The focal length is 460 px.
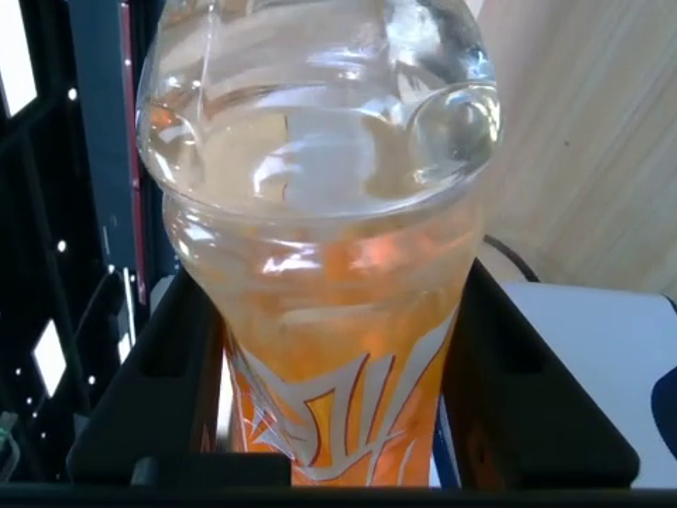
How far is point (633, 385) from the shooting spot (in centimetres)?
16.1

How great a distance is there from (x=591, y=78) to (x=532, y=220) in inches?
3.30

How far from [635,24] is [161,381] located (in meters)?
0.271

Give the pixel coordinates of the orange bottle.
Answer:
[329, 295]

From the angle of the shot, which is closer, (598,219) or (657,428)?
(657,428)

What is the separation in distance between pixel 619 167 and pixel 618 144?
12mm

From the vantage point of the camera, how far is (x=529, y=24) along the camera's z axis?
1.104 ft

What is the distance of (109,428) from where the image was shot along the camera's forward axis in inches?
2.71

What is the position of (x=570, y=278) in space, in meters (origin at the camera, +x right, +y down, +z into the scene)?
(0.121, 0.013, 0.259)

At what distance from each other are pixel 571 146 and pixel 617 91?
3.5 centimetres

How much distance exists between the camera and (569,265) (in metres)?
0.260

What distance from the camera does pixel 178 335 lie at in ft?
0.294

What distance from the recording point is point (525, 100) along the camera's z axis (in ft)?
1.079

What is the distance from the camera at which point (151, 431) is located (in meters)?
0.069

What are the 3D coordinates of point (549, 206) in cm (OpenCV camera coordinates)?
(12.1, -2.7, 28.5)

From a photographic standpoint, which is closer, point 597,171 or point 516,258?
point 597,171

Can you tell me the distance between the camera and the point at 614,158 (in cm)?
24.0

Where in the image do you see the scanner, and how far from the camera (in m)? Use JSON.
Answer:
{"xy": [610, 369], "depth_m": 0.163}

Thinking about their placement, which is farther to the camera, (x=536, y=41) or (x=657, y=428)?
(x=536, y=41)
